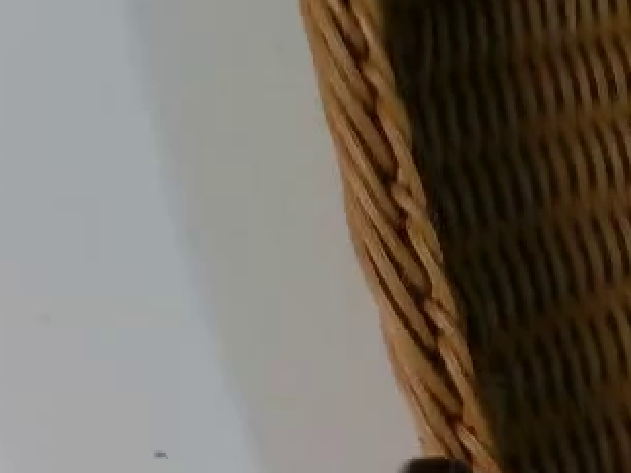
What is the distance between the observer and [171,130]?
1.026 feet

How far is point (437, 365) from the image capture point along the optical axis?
25.3 cm

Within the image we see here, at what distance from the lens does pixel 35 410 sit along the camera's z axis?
0.990ft

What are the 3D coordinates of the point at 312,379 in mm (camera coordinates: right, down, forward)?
(-1, 36, 316)

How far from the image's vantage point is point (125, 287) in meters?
0.308

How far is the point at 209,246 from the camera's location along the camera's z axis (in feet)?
1.027

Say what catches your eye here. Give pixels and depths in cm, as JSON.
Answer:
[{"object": "basket", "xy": [404, 205], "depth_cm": 25.4}]

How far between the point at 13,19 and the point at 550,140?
135 millimetres

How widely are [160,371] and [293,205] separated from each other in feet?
0.169

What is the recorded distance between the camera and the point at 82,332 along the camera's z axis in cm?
30.5

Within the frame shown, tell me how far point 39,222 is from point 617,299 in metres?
0.145

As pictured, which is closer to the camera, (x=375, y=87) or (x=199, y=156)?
(x=375, y=87)

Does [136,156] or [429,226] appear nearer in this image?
[429,226]

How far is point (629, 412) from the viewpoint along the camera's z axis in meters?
0.320

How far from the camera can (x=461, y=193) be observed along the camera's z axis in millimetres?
317

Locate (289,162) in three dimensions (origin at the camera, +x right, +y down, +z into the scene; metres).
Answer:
(-0.006, -0.019, 0.319)

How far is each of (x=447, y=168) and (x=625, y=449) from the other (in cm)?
8.5
